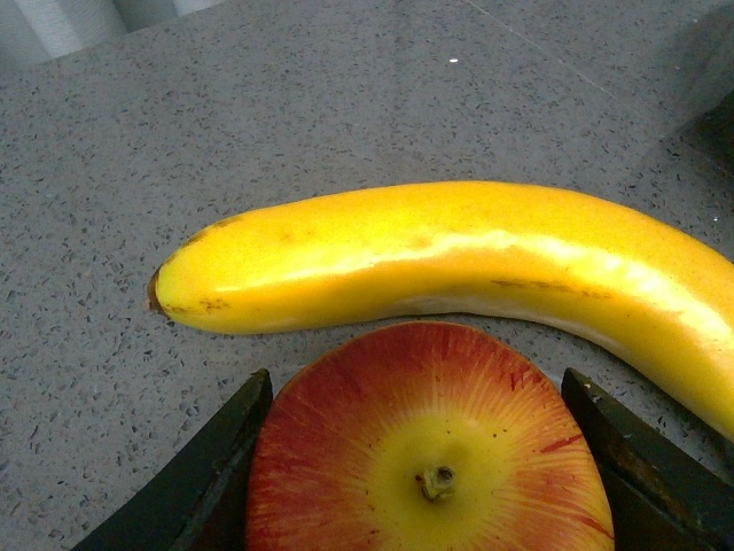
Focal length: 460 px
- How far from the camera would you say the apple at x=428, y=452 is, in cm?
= 7
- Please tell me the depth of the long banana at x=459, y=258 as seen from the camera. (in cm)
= 13
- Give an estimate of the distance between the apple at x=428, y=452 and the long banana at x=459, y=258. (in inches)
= 3
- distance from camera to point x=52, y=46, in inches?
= 10
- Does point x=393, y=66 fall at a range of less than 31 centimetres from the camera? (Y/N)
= Y.
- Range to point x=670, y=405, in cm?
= 14
